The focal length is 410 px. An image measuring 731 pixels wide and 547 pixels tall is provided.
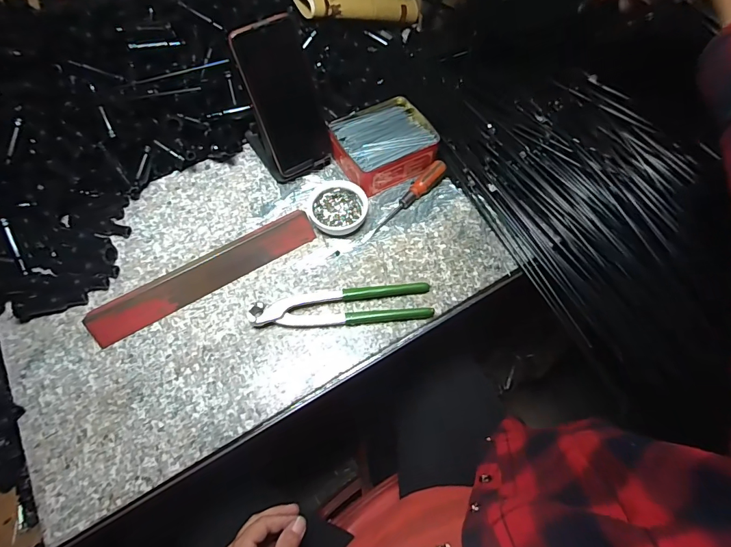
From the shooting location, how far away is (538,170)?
52.5 cm

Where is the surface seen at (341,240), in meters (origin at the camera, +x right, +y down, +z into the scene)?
(-0.030, -0.041, 0.507)

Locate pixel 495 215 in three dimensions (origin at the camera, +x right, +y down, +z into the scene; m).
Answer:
(0.167, -0.074, 0.526)

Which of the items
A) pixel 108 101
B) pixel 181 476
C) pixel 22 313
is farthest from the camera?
pixel 108 101

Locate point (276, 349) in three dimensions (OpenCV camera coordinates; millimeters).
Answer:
(-96, 82, 441)

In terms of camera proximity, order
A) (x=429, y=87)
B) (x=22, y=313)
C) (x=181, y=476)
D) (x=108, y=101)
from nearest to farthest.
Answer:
(x=181, y=476) < (x=22, y=313) < (x=108, y=101) < (x=429, y=87)

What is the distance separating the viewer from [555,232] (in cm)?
50.8

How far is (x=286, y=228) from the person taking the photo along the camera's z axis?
491 mm

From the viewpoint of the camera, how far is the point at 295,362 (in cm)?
43.6

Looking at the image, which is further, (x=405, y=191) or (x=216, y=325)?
(x=405, y=191)

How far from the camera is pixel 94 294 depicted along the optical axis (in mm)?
465

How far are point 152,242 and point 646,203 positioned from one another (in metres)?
0.583

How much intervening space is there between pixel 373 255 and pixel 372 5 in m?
0.418

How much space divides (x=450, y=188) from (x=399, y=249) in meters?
0.120

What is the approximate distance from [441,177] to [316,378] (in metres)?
0.308

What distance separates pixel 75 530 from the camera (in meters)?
0.361

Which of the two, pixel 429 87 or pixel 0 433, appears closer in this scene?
pixel 0 433

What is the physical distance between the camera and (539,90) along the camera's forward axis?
21.20 inches

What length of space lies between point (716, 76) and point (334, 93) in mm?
428

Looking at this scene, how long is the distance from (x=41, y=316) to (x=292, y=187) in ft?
1.055

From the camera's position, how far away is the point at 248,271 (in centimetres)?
48.5

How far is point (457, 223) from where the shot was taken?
1.717ft

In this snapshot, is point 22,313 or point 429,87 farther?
point 429,87
